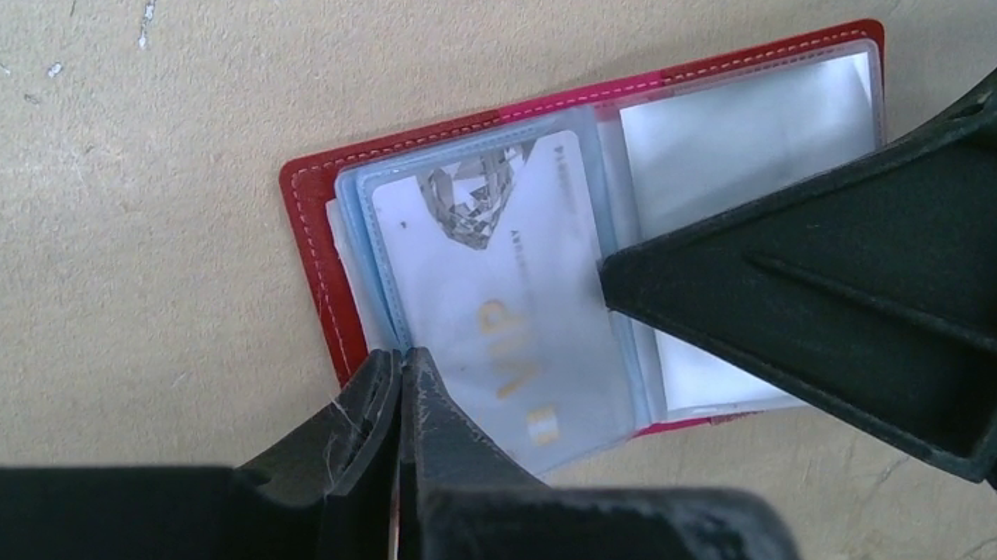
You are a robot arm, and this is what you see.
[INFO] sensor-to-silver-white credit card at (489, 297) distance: 0.15 m
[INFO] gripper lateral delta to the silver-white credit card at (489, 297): Right: 0.02 m
